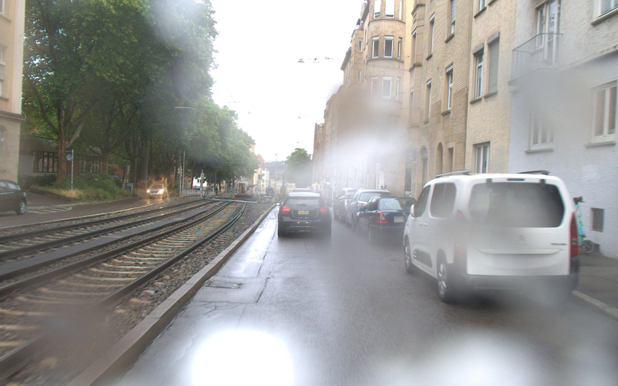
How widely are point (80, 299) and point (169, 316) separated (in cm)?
203

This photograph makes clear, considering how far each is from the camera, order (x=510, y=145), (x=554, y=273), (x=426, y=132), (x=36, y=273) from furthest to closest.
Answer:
1. (x=426, y=132)
2. (x=510, y=145)
3. (x=36, y=273)
4. (x=554, y=273)

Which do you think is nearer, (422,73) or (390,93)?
(422,73)

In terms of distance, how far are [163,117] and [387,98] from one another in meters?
26.3

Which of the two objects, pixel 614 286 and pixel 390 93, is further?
pixel 390 93

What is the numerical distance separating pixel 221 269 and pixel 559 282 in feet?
19.8

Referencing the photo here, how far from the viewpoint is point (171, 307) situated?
6418 mm

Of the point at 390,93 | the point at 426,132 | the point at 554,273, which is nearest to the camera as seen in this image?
the point at 554,273

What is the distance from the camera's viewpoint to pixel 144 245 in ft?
45.4

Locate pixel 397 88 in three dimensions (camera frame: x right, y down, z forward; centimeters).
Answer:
(773, -869, 4746)

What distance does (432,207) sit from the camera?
29.1 feet

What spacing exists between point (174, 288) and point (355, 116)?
53.2 metres

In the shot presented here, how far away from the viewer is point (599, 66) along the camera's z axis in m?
12.6

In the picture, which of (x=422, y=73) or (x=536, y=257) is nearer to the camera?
(x=536, y=257)

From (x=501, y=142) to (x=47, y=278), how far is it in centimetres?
1474

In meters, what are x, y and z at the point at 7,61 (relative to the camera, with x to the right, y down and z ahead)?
(-16.77, -7.01, 30.52)

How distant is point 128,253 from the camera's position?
12417mm

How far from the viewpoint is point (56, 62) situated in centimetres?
4044

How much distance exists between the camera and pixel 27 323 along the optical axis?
6.15 m

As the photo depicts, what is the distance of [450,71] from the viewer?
25.2 metres

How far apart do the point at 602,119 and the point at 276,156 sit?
48.9m

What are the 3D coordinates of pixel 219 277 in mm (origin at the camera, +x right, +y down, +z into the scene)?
(-1556, 1402, 9555)

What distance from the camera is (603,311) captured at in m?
7.15
